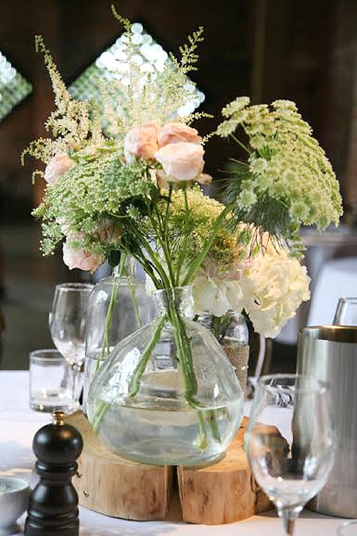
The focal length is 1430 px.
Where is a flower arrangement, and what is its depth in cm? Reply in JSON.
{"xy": [165, 198], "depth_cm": 159.9}
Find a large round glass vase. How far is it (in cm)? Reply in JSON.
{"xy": [168, 390], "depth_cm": 159.8}
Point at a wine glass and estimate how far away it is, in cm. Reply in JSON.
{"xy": [71, 328], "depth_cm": 201.6}
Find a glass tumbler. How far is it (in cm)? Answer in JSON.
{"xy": [49, 382], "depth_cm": 204.8}
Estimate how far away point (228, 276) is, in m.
1.683
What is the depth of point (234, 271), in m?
1.681
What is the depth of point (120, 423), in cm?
160.8
